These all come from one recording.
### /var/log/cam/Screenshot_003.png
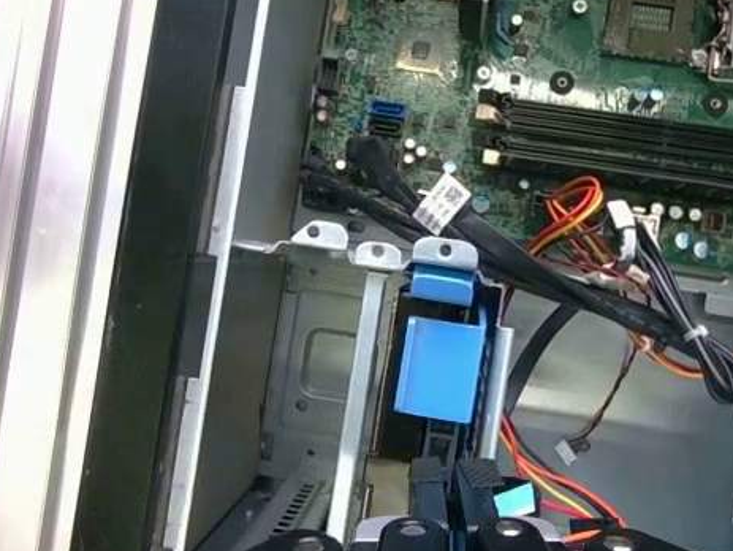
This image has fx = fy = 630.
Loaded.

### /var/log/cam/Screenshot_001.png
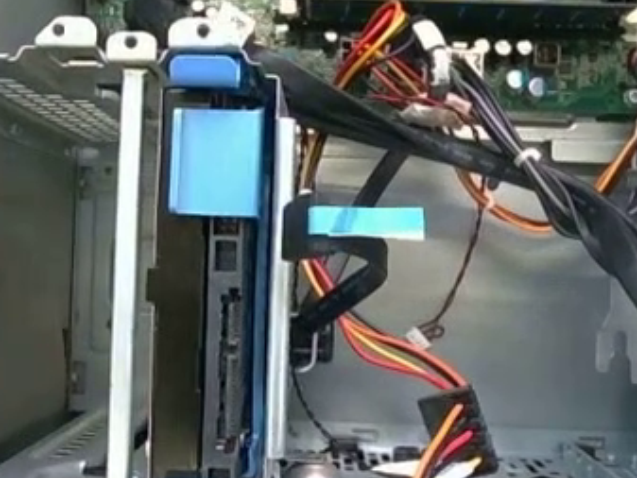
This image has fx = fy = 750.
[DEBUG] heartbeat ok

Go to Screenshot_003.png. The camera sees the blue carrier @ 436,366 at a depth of 16.9 cm.
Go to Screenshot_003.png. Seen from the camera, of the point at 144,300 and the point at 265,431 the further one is the point at 265,431.
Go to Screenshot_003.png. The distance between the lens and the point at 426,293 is 16.7 cm.
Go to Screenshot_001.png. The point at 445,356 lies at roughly 33.8 cm from the camera.
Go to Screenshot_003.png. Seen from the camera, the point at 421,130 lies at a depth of 30.6 cm.
